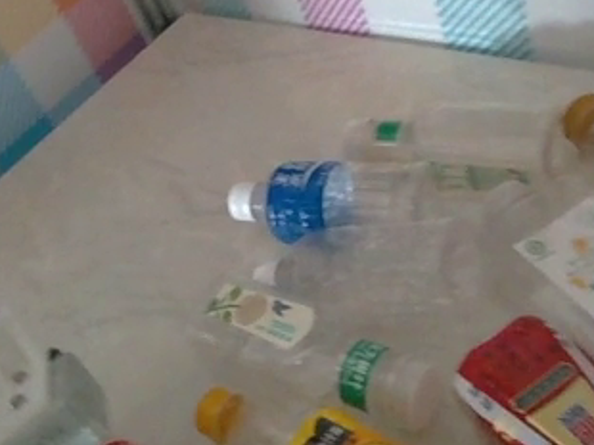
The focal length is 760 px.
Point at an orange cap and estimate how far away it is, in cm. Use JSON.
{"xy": [217, 409], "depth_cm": 45.1}
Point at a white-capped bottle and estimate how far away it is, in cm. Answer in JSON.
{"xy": [273, 342], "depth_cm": 45.9}
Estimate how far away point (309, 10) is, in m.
0.82
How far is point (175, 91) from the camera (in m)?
0.83
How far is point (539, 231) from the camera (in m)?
0.46
